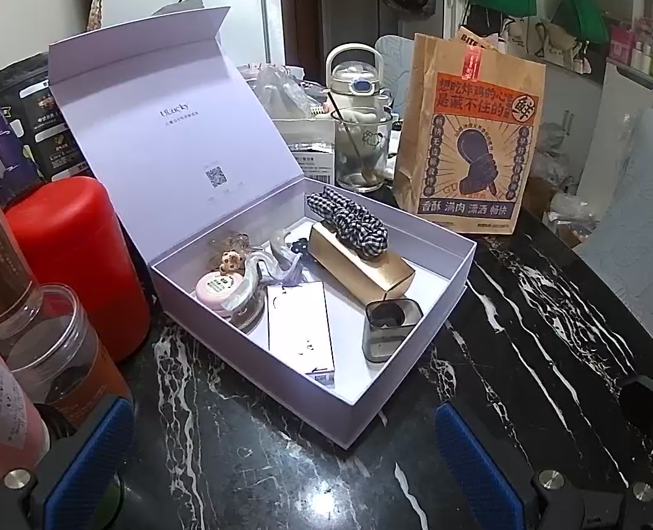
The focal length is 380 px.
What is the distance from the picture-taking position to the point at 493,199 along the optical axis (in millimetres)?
438

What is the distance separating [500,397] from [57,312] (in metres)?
0.344

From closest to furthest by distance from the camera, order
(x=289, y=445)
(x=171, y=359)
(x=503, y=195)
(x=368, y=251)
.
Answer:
(x=289, y=445)
(x=171, y=359)
(x=368, y=251)
(x=503, y=195)

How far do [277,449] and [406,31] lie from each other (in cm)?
263.5

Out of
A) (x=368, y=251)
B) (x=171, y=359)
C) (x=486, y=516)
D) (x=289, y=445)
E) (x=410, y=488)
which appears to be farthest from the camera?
(x=368, y=251)

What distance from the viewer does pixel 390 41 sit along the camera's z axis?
0.883 m

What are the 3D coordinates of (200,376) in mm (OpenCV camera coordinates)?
(-104, 93, 296)

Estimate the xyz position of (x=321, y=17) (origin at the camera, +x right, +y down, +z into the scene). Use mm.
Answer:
(29, -2535, 3308)

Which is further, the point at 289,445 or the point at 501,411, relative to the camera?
the point at 501,411

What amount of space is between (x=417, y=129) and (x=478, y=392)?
283mm

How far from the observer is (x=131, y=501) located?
0.666ft

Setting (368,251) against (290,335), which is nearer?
(290,335)

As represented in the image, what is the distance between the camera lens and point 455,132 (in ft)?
1.277

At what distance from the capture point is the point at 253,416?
270 millimetres

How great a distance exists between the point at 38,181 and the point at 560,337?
1.683 ft

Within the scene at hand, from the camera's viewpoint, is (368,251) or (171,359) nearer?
(171,359)

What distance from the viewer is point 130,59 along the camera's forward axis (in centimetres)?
33.5

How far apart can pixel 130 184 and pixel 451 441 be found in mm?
334

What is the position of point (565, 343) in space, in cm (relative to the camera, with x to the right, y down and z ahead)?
(24.8, 7.4, 32.8)

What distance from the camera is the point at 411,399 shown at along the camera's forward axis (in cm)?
28.5

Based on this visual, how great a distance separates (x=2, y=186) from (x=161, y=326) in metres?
0.200

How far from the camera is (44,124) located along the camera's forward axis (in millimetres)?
283

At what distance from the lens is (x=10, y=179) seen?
0.739ft
